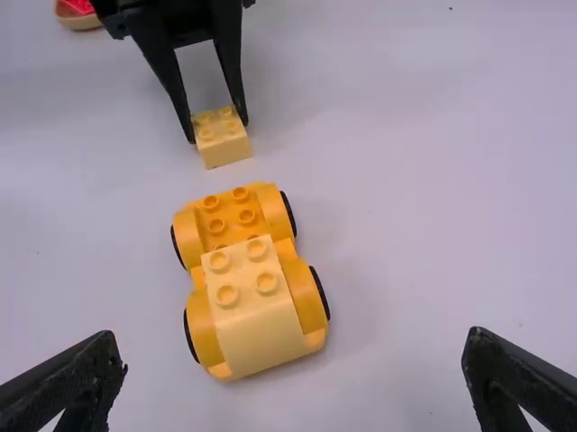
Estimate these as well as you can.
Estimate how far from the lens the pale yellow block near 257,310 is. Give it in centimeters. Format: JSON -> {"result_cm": 13.6}
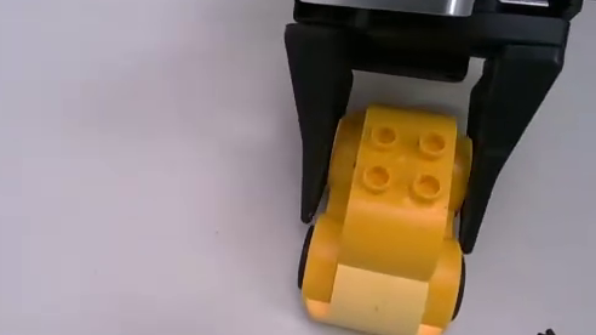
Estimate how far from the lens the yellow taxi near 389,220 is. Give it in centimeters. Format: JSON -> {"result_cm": 16.0}
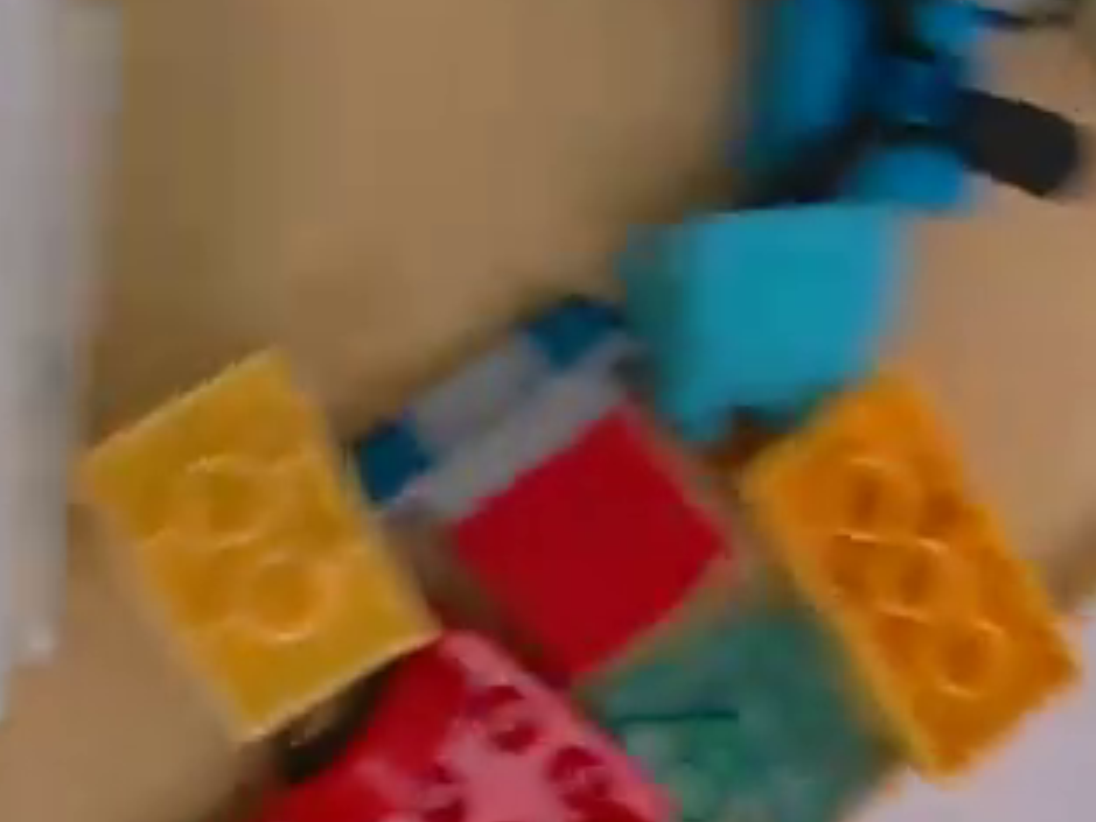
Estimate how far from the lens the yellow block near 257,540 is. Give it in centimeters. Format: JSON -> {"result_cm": 19.7}
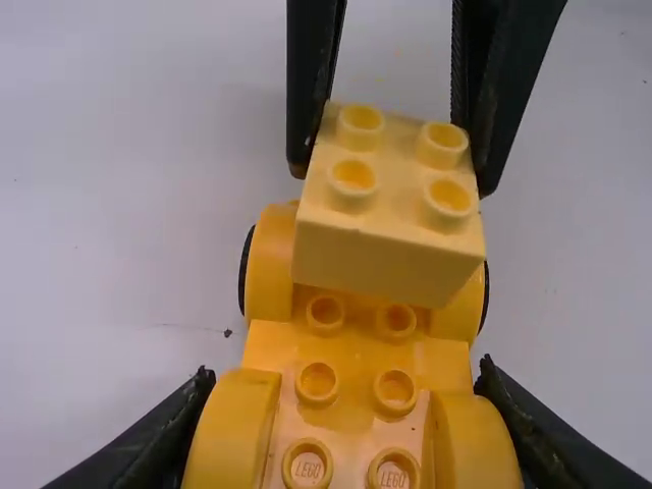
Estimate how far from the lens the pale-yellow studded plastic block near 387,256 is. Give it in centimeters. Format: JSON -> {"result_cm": 7.0}
